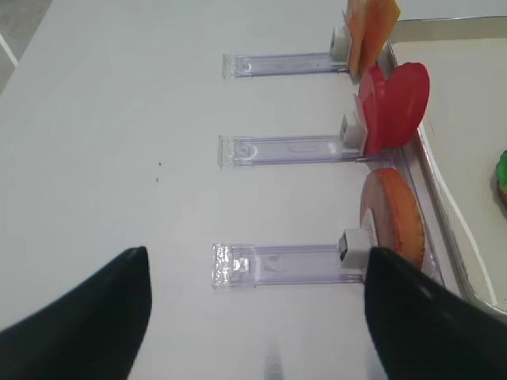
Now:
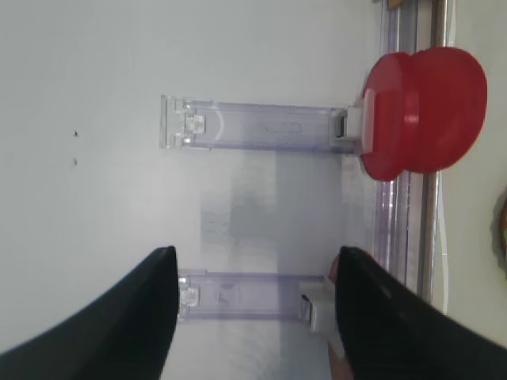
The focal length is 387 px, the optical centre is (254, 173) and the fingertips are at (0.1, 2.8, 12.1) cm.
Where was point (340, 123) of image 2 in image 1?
[343, 129]
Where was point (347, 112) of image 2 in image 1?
[345, 115]
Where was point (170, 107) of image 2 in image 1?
[224, 142]
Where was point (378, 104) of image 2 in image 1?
[365, 108]
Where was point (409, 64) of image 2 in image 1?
[378, 73]
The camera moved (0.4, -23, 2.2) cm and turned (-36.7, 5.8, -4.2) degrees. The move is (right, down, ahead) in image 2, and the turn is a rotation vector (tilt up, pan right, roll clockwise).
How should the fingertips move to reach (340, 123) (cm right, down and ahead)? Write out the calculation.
Match in image 1: (343, 129)
Lens distortion: small
With the camera's turn undone = (343, 129) rotated by (36.7, -5.8, 4.2) degrees = (340, -176)
Disparity in y = -176 − 123 = -299 px
Pixels from centre = -176 − 173 = -349 px
Depth = (focal length × move down − pixels from centre × move ahead) ÷ disparity = (387 × (-23) − (-349) × 2.2) ÷ (-299) = (-8901 − (-767.8)) ÷ (-299) = -8133.2 ÷ (-299) = 27.2 cm
Right of the camera = (x − centre x) × depth ÷ focal length = (340 − 254) × 27.2 ÷ 387 = 6.0 cm
Down from the camera = (y − centre y) × depth ÷ focal length = (123 − 173) × 27.2 ÷ 387 = -3.5 cm
Offset = (right, down, depth) − fingertips = (6.0, -3.5, 27.2) − (0.1, 2.8, 12.1) = (5.9, -6.3, 15.1) cm
Would the fingertips close on that exact spot? no
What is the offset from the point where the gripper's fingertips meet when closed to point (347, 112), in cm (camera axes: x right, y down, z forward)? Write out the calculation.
Match in image 1: (345, 115)
Lens distortion: small
With the camera's turn undone = (345, 115) rotated by (36.7, -5.8, 4.2) degrees = (347, -201)
Disparity in y = -201 − 112 = -313 px
Pixels from centre = -201 − 173 = -374 px
Depth = (focal length × move down − pixels from centre × move ahead) ÷ disparity = (387 × (-23) − (-374) × 2.2) ÷ (-313) = (-8901 − (-822.8)) ÷ (-313) = -8078.2 ÷ (-313) = 25.8 cm
Right of the camera = (x − centre x) × depth ÷ focal length = (347 − 254) × 25.8 ÷ 387 = 6.2 cm
Down from the camera = (y − centre y) × depth ÷ focal length = (112 − 173) × 25.8 ÷ 387 = -4.1 cm
Offset = (right, down, depth) − fingertips = (6.2, -4.1, 25.8) − (0.1, 2.8, 12.1) = (6.1, -6.9, 13.7) cm
Would the fingertips close on that exact spot? no
